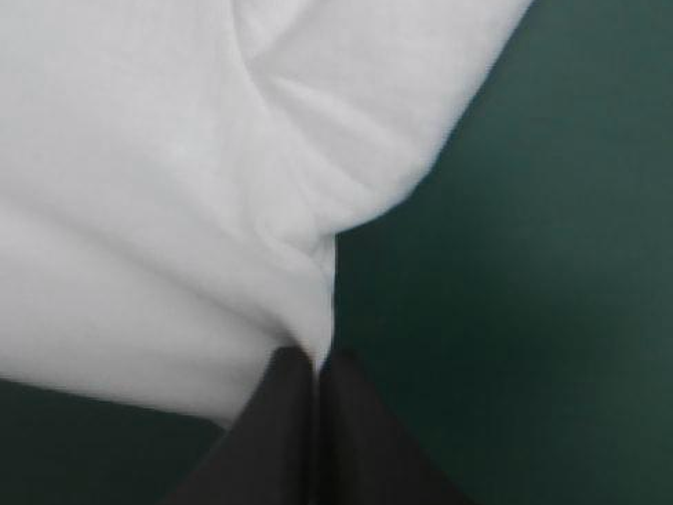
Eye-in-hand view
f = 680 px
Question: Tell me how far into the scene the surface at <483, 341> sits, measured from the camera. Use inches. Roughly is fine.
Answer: The depth is 7 inches.

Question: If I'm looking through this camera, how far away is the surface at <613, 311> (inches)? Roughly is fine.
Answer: It's 7 inches away.

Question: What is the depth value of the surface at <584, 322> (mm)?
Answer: Depth: 166 millimetres.

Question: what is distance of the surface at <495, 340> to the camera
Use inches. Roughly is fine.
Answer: I'd say 7 inches.

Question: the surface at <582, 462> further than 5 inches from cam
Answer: yes

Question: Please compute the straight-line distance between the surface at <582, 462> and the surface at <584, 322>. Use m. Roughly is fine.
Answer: That's roughly 0.03 metres.

